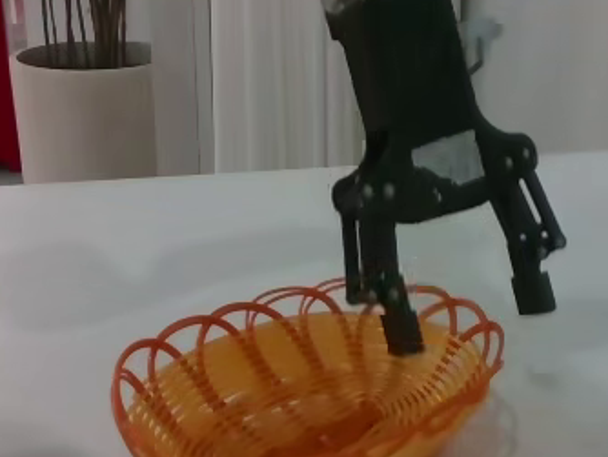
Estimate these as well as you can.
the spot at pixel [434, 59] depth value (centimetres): 43.1
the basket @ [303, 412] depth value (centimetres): 47.9
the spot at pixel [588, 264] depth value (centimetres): 64.9
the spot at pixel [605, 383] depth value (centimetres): 50.7
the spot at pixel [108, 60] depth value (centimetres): 240.6
